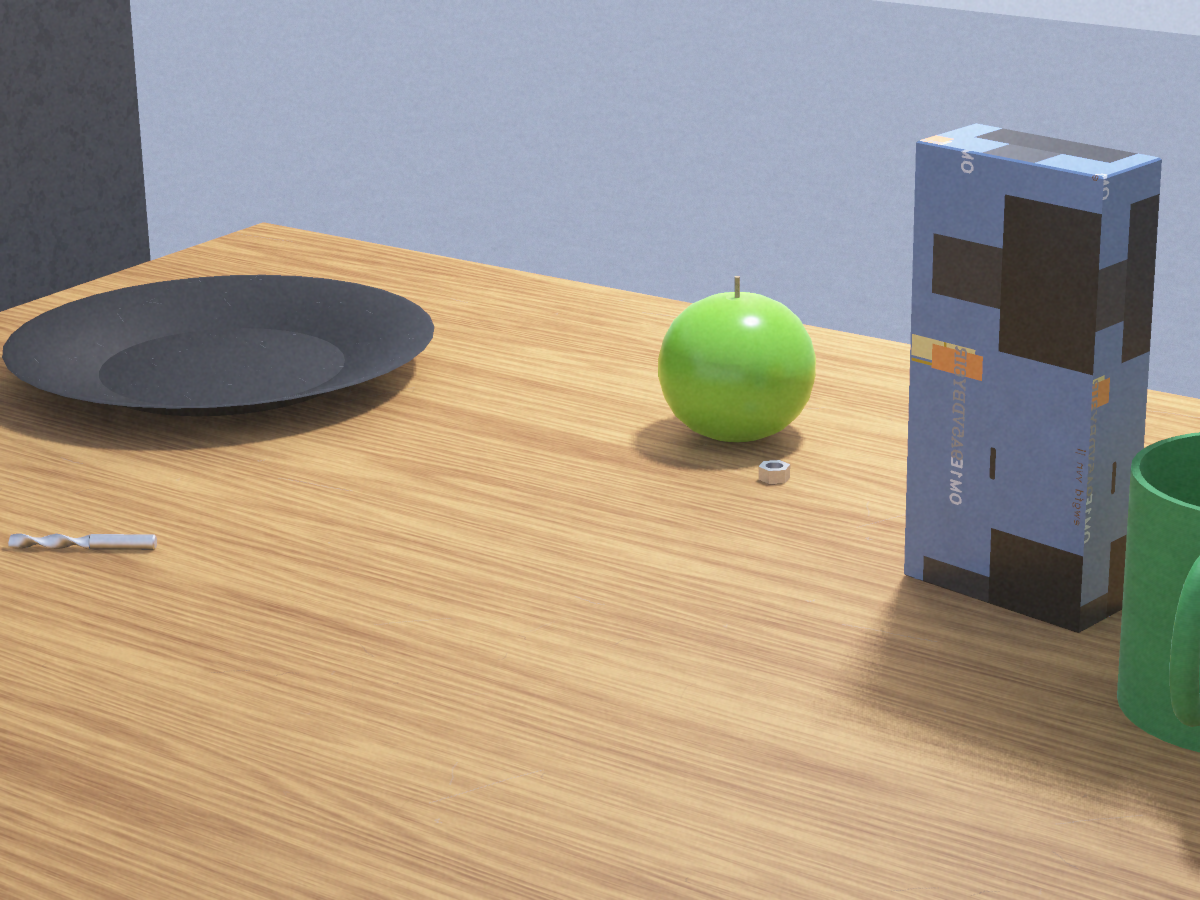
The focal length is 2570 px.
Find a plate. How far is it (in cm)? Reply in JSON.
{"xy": [218, 343], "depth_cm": 136.9}
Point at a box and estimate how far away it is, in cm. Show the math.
Pixel: (1028, 368)
Edges: (1010, 610), (1040, 135)
Size in the image = √((1040 − 1010)² + (610 − 135)²) = 476 px
Actual size ≈ 19.1 cm
Depth = focal length × actual size / size in the image = 2570 × 19.1 / 476 = 103.1 cm
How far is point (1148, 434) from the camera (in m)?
1.23
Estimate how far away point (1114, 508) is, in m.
1.01
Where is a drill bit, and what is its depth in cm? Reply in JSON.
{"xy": [87, 541], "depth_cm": 111.4}
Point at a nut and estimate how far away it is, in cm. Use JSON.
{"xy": [774, 472], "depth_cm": 117.3}
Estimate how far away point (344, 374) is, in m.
1.31
